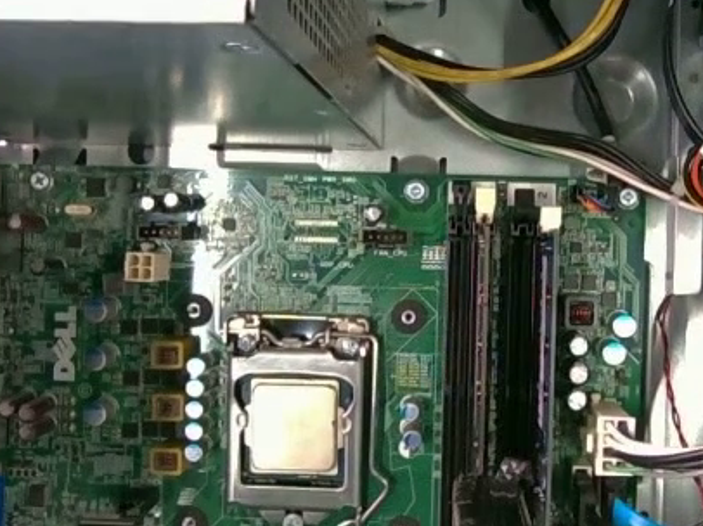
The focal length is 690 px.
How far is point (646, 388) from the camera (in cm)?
24.0
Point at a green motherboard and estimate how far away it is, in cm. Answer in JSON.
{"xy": [92, 326], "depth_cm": 24.2}
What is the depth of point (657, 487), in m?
0.246
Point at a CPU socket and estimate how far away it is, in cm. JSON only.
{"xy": [300, 369], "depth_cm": 23.4}
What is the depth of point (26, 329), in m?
0.242
